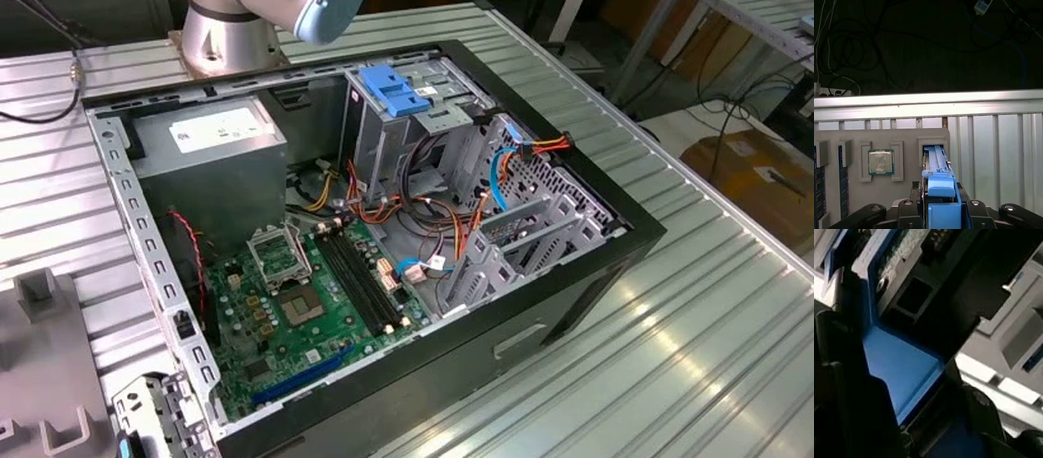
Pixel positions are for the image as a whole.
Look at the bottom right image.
[request] How far back from the lens is pixel (927, 236)? Round it.
[reply] approx. 12 cm
[request] camera to pixel (924, 404) distance pls
Round it.
[reply] approx. 13 cm
[request] Work out how far pixel (909, 251) is from the camera's viewpoint. Round it.
[reply] approx. 13 cm
[request] Can you tell how much farther the camera is from pixel (825, 229) than from pixel (996, 419)? Round it.
[reply] approx. 14 cm
[request] Report the depth value at pixel (1026, 279). Round it.
[reply] approx. 29 cm
[request] Report the depth value at pixel (1035, 264). Round it.
[reply] approx. 28 cm
[request] How far is it from pixel (927, 236) over to pixel (996, 419)? Round it.
[reply] approx. 5 cm
